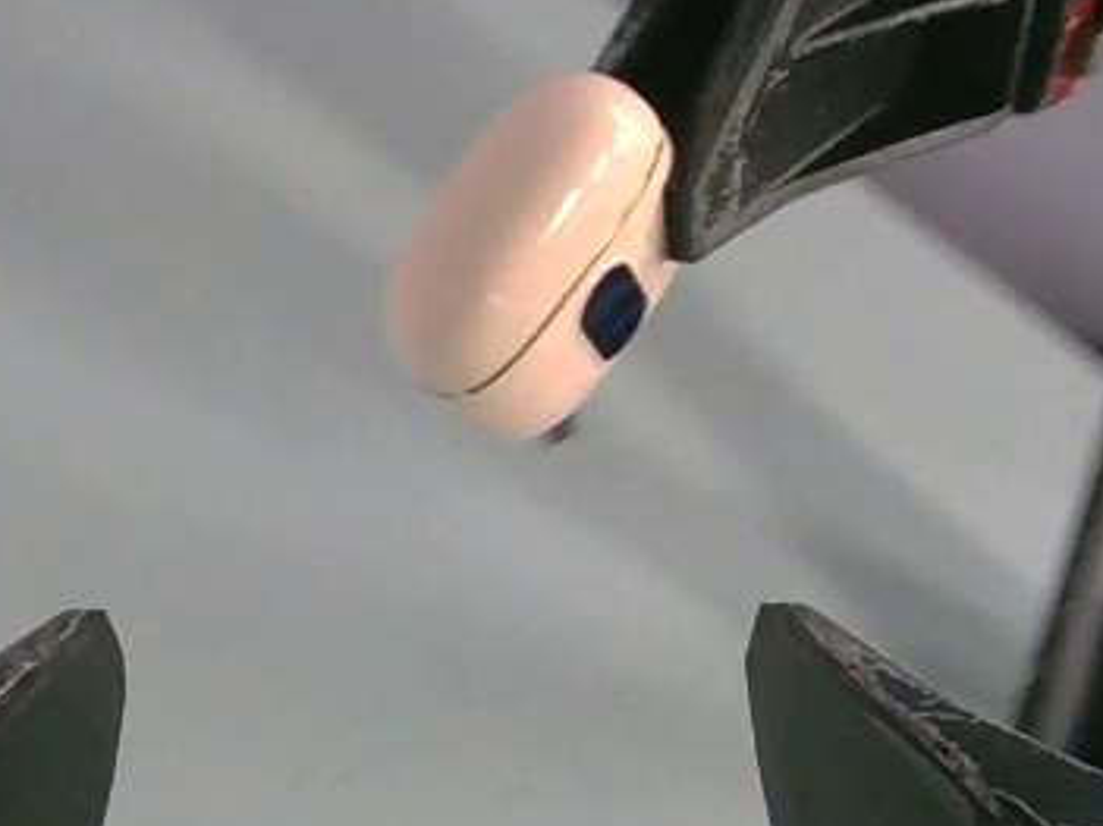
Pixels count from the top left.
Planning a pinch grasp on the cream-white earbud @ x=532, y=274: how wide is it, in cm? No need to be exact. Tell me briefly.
Measured across, the cream-white earbud @ x=532, y=274 comes to 4 cm.
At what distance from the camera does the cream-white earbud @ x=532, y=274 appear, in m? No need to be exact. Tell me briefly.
The camera is separated from the cream-white earbud @ x=532, y=274 by 0.19 m.
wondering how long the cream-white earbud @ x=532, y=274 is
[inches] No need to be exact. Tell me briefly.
In real life, the cream-white earbud @ x=532, y=274 is about 2 in long.
